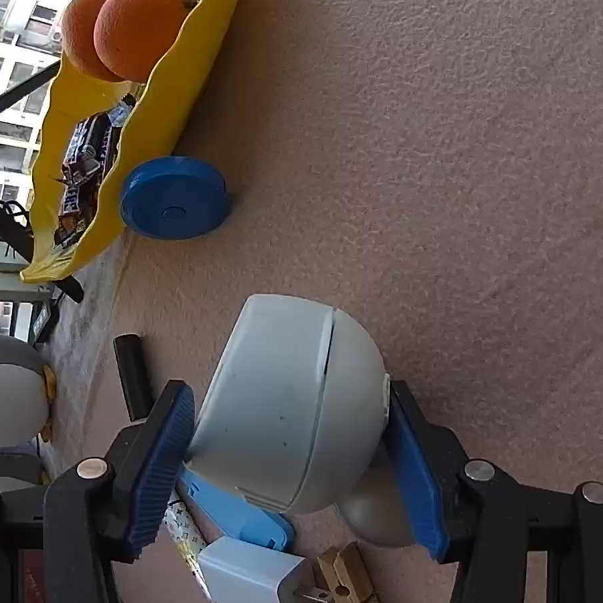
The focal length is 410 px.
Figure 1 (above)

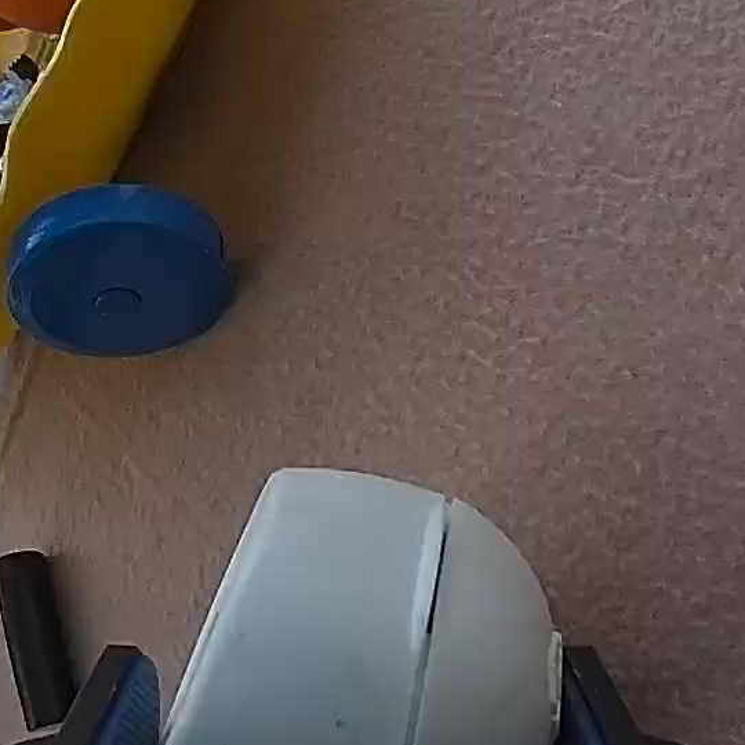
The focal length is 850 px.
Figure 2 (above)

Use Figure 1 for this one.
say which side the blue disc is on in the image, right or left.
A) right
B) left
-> B
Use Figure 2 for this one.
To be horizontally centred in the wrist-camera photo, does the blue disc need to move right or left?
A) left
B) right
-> B
